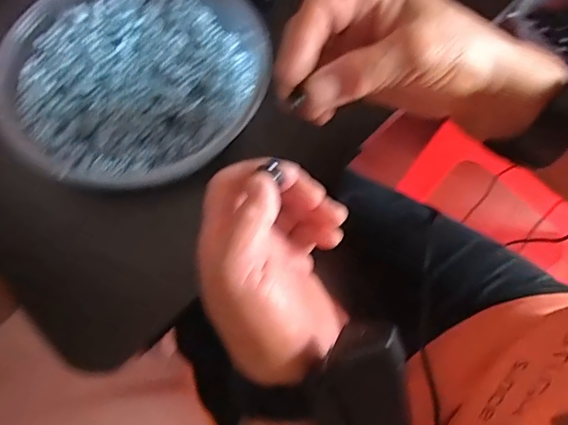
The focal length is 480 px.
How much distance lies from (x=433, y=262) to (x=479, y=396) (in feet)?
0.74

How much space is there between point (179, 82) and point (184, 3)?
0.07m

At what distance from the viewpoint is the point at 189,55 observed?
0.37 metres

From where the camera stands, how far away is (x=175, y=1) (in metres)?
0.38

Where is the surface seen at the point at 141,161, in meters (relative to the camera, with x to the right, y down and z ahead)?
(-0.095, -0.034, 0.322)

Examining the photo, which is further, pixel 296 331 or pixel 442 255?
pixel 442 255

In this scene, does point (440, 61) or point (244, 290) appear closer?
point (244, 290)

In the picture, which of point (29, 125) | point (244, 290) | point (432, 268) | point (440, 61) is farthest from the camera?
point (432, 268)

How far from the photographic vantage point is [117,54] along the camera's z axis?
14.16 inches

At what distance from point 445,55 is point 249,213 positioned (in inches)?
5.05

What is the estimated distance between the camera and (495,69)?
0.27m

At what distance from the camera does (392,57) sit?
9.64 inches

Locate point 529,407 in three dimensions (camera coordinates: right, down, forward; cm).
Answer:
(11.5, 9.2, 22.5)

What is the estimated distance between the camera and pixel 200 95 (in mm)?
356

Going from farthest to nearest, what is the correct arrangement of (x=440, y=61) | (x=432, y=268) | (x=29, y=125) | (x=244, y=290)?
(x=432, y=268) > (x=29, y=125) > (x=440, y=61) > (x=244, y=290)

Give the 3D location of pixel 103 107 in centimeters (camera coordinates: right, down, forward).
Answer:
(-12.8, -7.4, 34.2)

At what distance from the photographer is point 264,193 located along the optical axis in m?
0.24

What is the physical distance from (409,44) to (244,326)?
161 millimetres

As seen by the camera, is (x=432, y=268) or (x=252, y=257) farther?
(x=432, y=268)

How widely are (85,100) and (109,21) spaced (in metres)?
0.07

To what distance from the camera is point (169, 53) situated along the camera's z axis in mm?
366

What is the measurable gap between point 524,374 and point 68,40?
0.37 meters

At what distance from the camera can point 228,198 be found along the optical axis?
26.0cm
